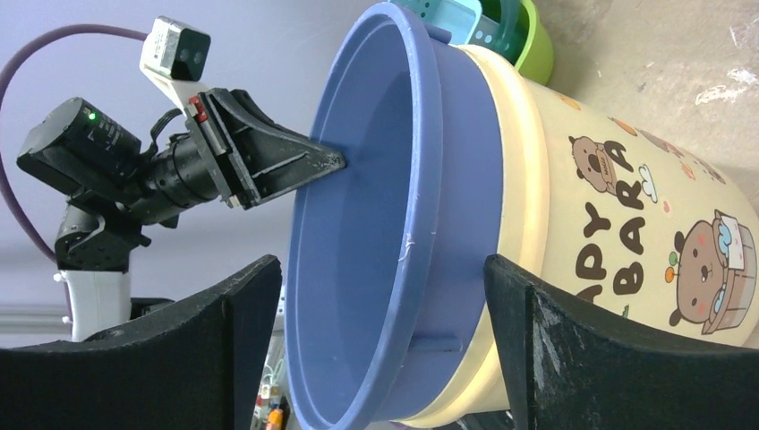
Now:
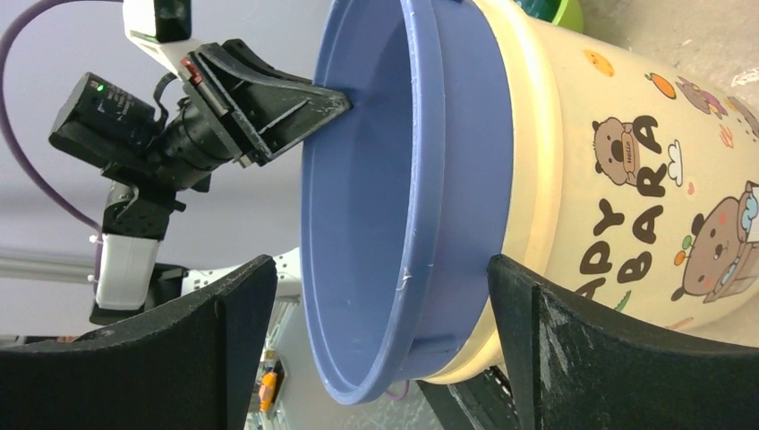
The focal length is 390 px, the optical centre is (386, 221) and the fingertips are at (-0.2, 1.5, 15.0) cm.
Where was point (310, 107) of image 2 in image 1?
[306, 160]
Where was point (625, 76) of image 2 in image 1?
[590, 113]
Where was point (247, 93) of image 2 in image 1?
[248, 138]
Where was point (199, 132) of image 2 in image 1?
[189, 167]
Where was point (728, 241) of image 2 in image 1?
[711, 264]
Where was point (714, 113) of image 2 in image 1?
[672, 152]
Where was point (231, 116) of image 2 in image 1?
[227, 156]
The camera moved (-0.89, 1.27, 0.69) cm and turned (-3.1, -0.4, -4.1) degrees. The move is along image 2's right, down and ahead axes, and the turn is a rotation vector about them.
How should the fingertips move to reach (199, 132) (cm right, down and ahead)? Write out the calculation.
In image 1: (189, 167)
Lens distortion: small
Corrected for the turn = (189, 167) rotated by (3.1, 0.4, 4.1) degrees = (196, 132)
Parallax in x = 196 - 199 = -3 px, too small to triangulate
Depth by eye ≈ 32.4 cm
Right of the camera ≈ -15.7 cm
Down from the camera ≈ -7.5 cm
From the fingertips = (right, down, depth) - fingertips = (-15.7, -7.5, 32.4) - (-0.2, 1.5, 15.0) = (-15.5, -9.0, 17.4) cm
Between the fingers? no
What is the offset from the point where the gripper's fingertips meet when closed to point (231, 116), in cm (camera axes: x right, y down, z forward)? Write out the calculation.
In image 1: (227, 156)
Lens distortion: small
Corrected for the turn = (227, 156) rotated by (3.1, 0.4, 4.1) degrees = (234, 123)
Parallax in y = 123 - 116 = 7 px, too small to triangulate
Depth by eye ≈ 31.1 cm
Right of the camera ≈ -12.5 cm
Down from the camera ≈ -8.5 cm
From the fingertips = (right, down, depth) - fingertips = (-12.5, -8.5, 31.1) - (-0.2, 1.5, 15.0) = (-12.3, -10.0, 16.1) cm
Between the fingers? no
